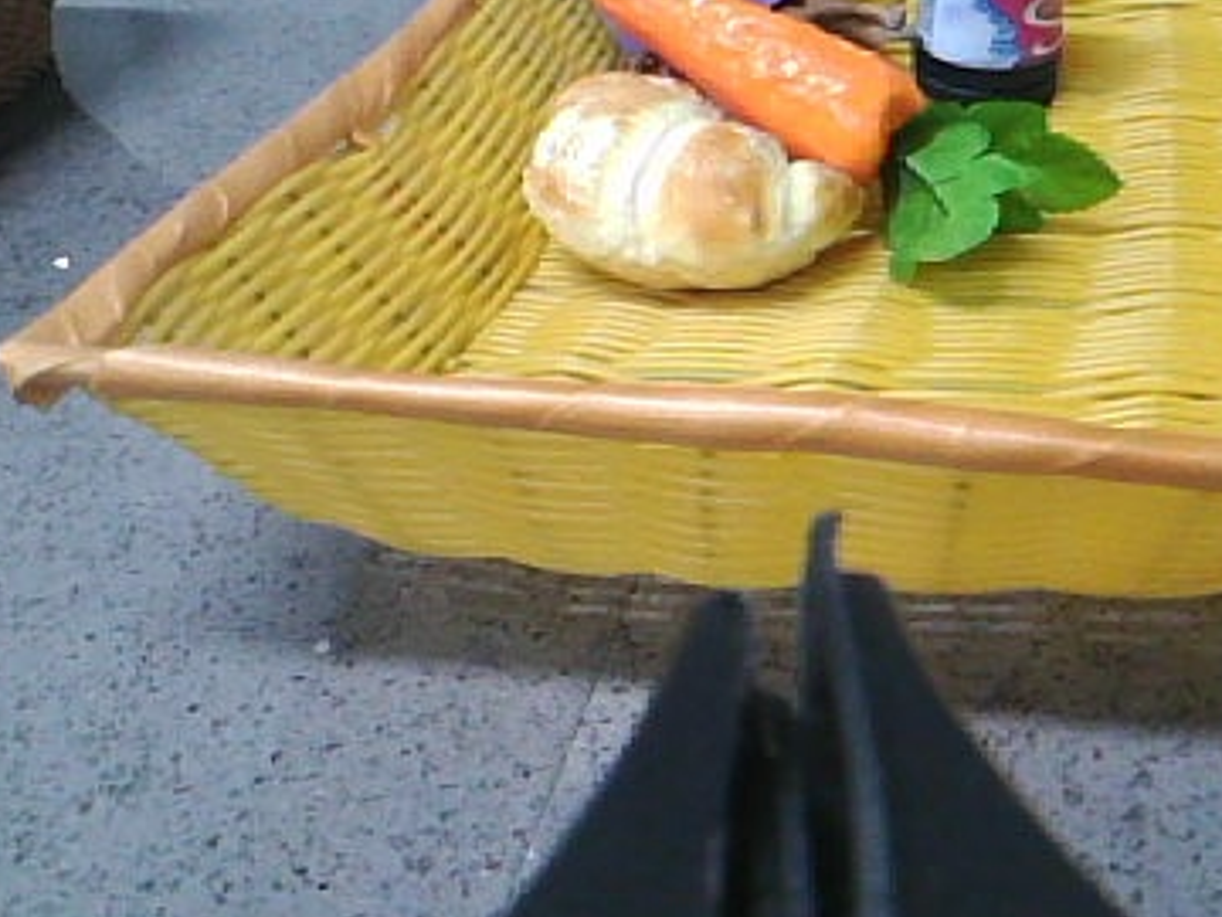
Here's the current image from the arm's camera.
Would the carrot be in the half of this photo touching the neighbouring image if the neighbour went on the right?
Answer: yes
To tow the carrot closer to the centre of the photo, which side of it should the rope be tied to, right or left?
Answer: left
